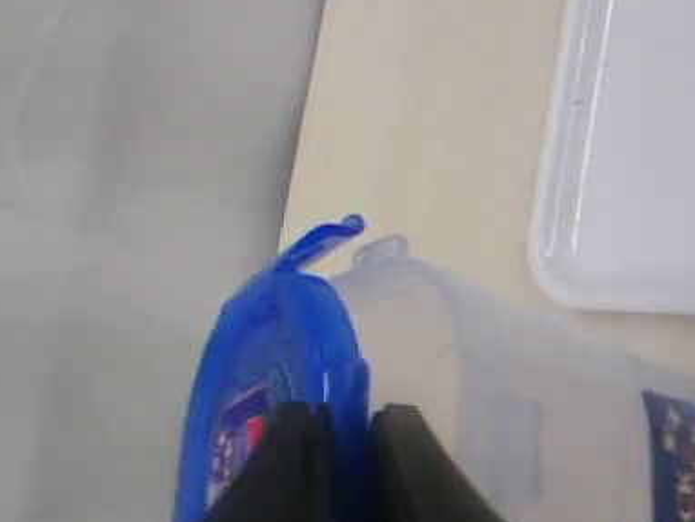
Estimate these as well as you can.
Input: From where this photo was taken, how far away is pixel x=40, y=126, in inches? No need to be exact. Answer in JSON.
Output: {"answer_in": 21}
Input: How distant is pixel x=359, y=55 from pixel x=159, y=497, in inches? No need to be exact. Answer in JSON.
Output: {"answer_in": 12}
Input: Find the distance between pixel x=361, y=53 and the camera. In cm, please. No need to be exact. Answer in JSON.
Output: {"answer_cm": 57}
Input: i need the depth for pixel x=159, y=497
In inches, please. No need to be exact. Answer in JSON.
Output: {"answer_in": 23}
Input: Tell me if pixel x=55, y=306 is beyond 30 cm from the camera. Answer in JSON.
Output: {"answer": true}
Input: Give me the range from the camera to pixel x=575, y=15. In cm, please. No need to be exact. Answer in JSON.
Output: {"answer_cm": 40}
